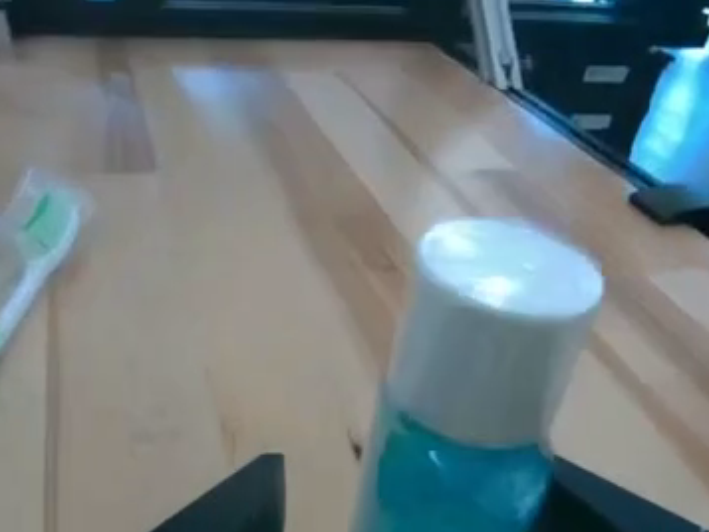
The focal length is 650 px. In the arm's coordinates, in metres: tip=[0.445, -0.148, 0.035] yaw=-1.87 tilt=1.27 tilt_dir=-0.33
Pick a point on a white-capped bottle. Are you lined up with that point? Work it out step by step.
White-capped bottle: at (467, 471)
Going straight down, the gripper lands at: (411, 469)
Error right in the picture ≈ 0.002 m
Error up in the picture ≈ -0.020 m
Picture right, in the arm's axes = (cos(yaw), sin(yaw)) = (cos(-1.87), sin(-1.87)) = (-0.295, -0.956)
Picture up, in the arm's axes = (-sin(yaw), cos(yaw)) = (0.956, -0.295)
Move = error right × picture right + error up × picture up = 0.002 × (-0.295, -0.956) + (-0.020) × (0.956, -0.295) = (-0.020, 0.004) m
Goal = tip + move = (0.445, -0.148) + (-0.020, 0.004) = (0.425, -0.144) m
Length of the move = √((-0.020)² + 0.004²) = 0.02040 m
Lined up (within 0.02 m)? 0.02040 ≥ 0.02, so no
